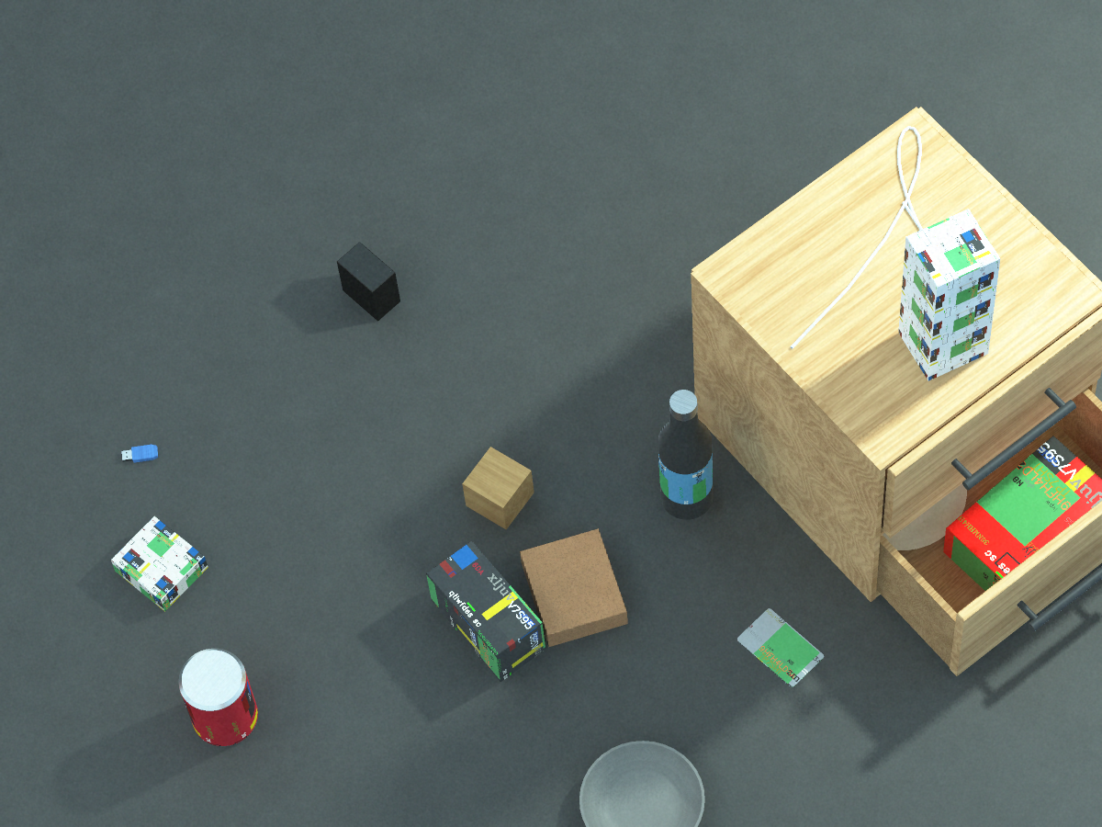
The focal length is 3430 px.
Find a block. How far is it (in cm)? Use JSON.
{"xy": [498, 488], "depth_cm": 388.2}
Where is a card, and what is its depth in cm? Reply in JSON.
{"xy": [781, 648], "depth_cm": 383.2}
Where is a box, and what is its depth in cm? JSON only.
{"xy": [1022, 513], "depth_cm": 381.4}
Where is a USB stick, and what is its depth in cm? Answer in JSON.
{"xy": [140, 453], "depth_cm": 398.1}
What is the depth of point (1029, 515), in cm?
381.3
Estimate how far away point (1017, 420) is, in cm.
370.0
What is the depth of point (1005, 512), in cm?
381.6
